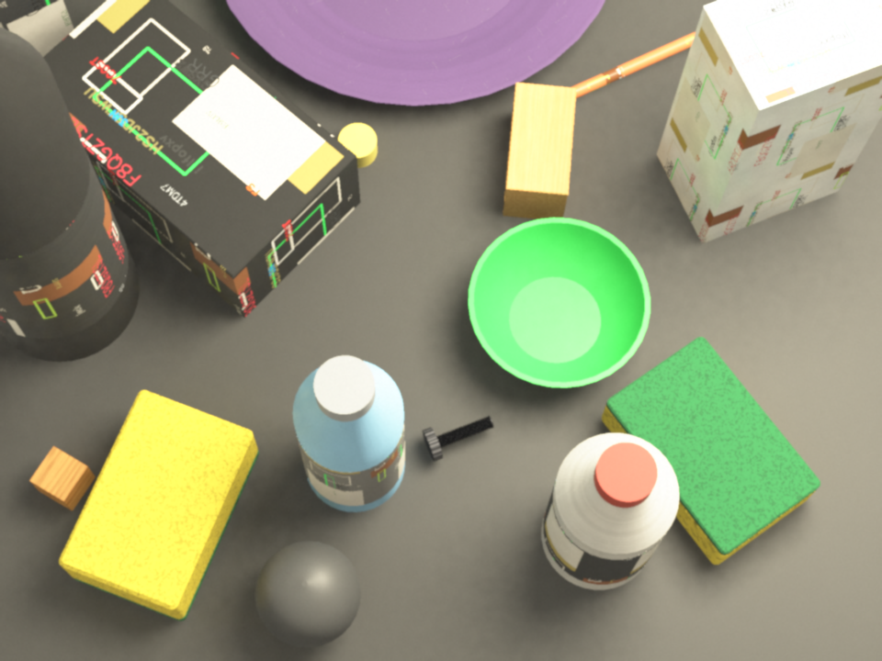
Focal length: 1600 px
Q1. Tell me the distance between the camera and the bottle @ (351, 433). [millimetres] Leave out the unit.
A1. 798

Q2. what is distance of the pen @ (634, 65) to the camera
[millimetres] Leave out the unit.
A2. 1000

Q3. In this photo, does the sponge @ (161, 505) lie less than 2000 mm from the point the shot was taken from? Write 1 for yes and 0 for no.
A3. 1

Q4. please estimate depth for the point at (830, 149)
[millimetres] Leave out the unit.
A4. 903

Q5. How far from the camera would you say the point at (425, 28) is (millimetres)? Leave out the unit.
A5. 1011

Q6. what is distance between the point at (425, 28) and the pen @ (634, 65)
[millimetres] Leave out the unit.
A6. 133

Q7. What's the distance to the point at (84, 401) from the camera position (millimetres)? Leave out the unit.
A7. 928

